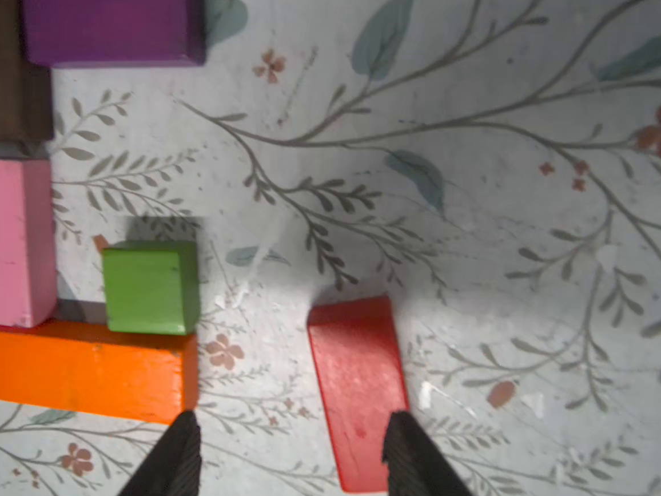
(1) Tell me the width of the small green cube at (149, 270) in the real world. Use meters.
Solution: approx. 0.033 meters
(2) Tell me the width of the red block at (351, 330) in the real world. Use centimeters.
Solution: approx. 2.8 centimeters
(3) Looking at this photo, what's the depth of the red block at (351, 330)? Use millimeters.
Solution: approx. 127 millimeters
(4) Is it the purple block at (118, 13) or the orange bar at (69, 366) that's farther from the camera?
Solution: the orange bar
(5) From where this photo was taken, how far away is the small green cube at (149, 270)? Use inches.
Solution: approx. 5.3 inches
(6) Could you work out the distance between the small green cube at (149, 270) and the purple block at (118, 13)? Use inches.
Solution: approx. 3.2 inches
